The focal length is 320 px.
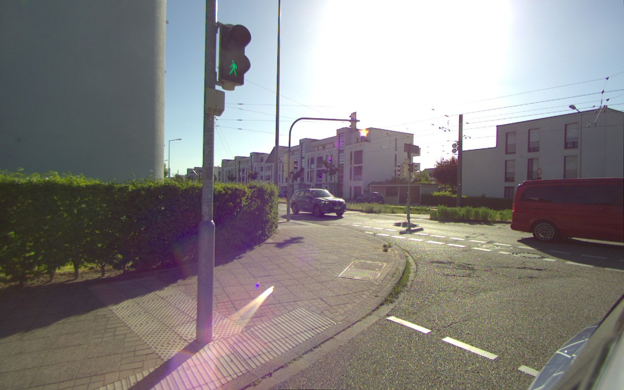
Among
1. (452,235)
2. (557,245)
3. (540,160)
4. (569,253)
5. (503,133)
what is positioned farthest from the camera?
(503,133)

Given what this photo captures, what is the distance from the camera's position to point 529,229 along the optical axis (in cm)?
1040

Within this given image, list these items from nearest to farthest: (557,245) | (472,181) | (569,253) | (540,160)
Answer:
(569,253) → (557,245) → (540,160) → (472,181)

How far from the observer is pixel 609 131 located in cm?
2771

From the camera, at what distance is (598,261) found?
7029 mm

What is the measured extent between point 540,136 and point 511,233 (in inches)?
1095

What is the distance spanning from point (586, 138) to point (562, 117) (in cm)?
296

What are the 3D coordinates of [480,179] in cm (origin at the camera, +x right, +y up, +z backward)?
(2021, 134, -3786)

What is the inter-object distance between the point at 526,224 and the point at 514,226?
15.2 inches

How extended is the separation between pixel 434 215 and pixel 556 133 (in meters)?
22.8

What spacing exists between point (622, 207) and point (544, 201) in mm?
1778

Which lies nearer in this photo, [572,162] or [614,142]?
[614,142]

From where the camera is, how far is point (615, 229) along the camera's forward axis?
28.5ft

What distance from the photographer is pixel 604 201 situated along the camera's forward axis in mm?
8886

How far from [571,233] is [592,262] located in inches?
122

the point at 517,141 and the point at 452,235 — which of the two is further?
the point at 517,141

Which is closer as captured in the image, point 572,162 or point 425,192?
point 572,162

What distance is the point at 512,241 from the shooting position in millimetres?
9645

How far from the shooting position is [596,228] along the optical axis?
9.00 meters

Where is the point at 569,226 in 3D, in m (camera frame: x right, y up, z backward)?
(8.05, -1.02, -9.91)

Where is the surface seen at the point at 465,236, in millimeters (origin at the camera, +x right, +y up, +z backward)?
(5177, -1430, -10593)

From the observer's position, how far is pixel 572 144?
30.2 meters

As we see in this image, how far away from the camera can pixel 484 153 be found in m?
37.4
